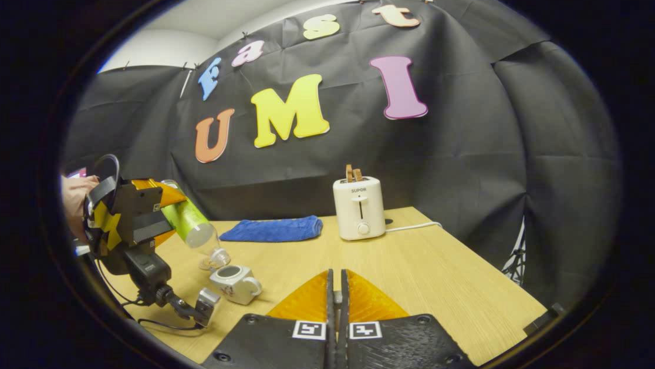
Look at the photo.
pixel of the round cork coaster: Not in view.
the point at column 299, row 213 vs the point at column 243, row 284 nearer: The point at column 243, row 284.
